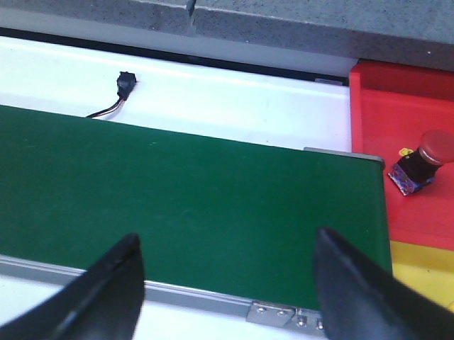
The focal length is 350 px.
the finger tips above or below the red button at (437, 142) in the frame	below
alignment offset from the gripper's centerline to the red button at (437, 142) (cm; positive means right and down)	20.3, 3.2
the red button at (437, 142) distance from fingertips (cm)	31.1
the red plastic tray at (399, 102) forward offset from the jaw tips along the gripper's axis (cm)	38.0
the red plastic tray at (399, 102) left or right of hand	right
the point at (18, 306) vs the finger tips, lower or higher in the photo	lower
